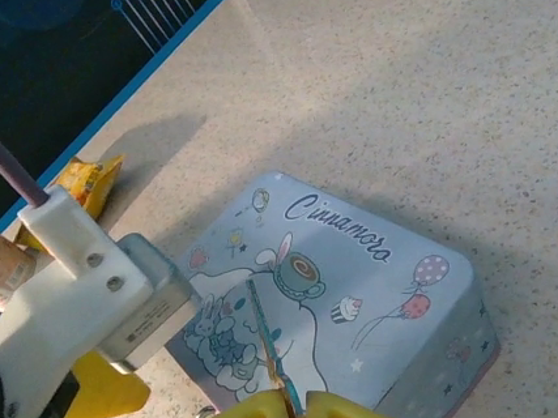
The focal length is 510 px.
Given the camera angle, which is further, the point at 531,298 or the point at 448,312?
the point at 531,298

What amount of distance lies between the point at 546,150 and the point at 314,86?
0.261 meters

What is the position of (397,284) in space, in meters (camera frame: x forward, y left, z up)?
(0.239, -0.056, -0.036)

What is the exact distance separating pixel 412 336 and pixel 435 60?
1.064 feet

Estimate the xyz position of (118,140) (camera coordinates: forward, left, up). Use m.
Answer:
(0.699, 0.216, 0.092)

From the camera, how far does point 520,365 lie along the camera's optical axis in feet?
0.849

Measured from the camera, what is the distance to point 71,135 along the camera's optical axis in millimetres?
810

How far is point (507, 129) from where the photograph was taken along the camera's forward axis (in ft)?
1.212

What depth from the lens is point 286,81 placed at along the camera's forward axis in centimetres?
57.5

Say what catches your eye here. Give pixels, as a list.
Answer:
- thin dark-grey metal key (268, 337)

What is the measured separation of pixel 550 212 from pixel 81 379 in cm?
28.4

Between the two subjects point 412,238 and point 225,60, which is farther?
point 225,60

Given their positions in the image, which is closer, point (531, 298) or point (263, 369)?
point (263, 369)

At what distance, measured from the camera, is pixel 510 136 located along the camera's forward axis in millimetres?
363

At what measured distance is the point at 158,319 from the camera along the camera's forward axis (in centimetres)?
19.8

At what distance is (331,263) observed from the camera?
26.8 centimetres

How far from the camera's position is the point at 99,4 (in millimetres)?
803

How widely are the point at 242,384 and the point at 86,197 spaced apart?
1.247 ft
